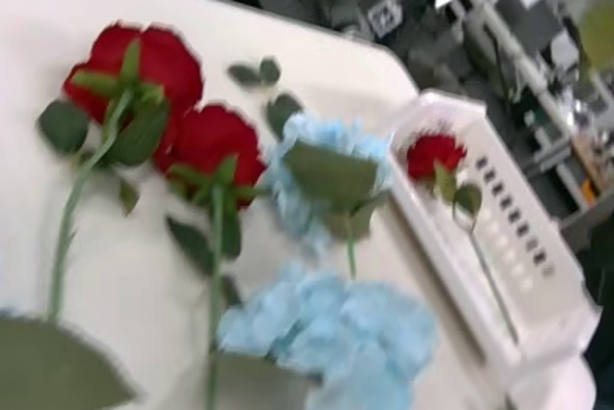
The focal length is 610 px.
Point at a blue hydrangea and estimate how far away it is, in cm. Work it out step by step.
Pixel: (359, 353)
Endpoints: (273, 284), (411, 403)
Size in the image = √((411 - 273)² + (403 - 284)²) = 182 px
Real size ≈ 12.7 cm
Distance from the camera = focal length × real size / size in the image = 610 × 12.7 / 182 = 42.6 cm
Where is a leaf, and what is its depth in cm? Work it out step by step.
Pixel: (63, 127)
Endpoints: (46, 107), (82, 144)
Size in the image = √((82 - 46)² + (144 - 107)²) = 52 px
Real size ≈ 3.6 cm
Distance from the camera = focal length × real size / size in the image = 610 × 3.6 / 52 = 42.2 cm
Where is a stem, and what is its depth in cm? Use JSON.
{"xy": [112, 127], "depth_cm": 43.7}
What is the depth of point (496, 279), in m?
0.938
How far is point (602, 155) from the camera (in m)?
2.975
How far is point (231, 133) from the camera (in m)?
0.479
